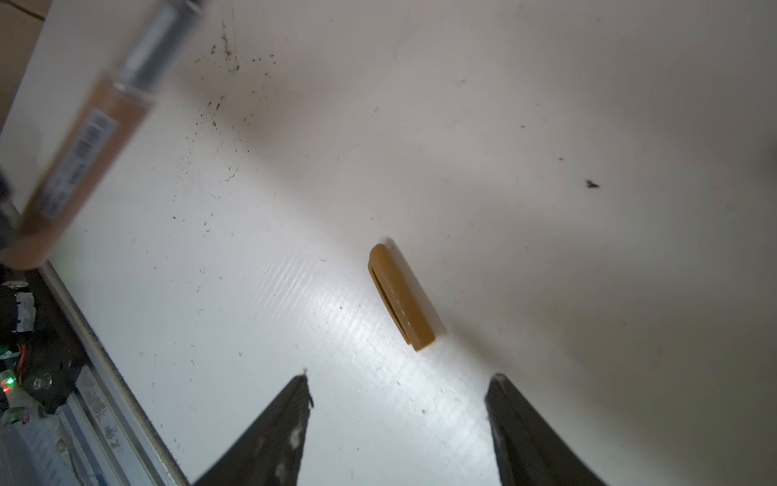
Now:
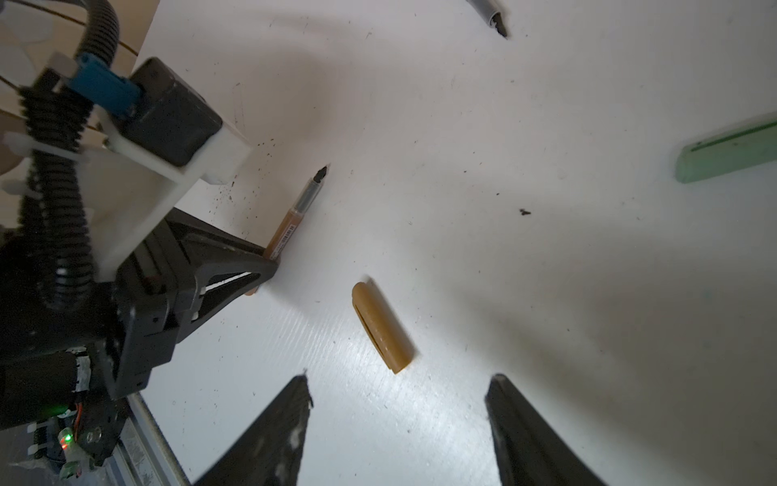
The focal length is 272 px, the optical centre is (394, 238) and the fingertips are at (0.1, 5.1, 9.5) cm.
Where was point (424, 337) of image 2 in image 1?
[452, 314]
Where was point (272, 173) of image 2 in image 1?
[270, 99]
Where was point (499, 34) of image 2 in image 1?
out of view
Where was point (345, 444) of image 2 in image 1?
[348, 418]
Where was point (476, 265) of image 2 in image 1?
[524, 239]
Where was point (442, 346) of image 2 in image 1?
[472, 326]
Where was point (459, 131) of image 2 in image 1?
[520, 76]
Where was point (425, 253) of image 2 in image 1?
[463, 219]
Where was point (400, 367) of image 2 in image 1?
[422, 345]
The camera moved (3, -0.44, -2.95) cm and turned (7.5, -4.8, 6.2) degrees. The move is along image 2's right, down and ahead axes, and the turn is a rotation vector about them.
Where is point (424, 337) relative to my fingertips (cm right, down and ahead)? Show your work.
In image 1: (452, 314)
Lens distortion: small
Corrected for the turn = (452, 314) rotated by (-7.5, 4.8, -6.2) degrees = (490, 348)
Disparity in x = 490 − 424 = 66 px
Pixels from centre = 490 − 394 = 96 px
Depth = (focal length × move right − pixels from centre × move ahead) ÷ disparity = (272 × 3 − 96 × (-2.95)) ÷ 66 = (816 − (-283.2)) ÷ 66 = 1099.2 ÷ 66 = 16.7 cm
Right of the camera ≈ 1.8 cm
Down from the camera ≈ 5.7 cm
Offset = (right, down, depth) − fingertips = (1.8, 5.7, 16.7) − (0.1, 5.1, 9.5) = (1.7, 0.6, 7.2) cm
Between the fingers? no
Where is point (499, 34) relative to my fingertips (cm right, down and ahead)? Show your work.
In image 1: out of view, so can't triangulate
Estimated depth ≈ 18.1 cm
Right of the camera ≈ 7.0 cm
Down from the camera ≈ -12.7 cm
Offset = (right, down, depth) − fingertips = (7.0, -12.7, 18.1) − (0.1, 5.1, 9.5) = (6.9, -17.8, 8.6) cm
Between the fingers? no
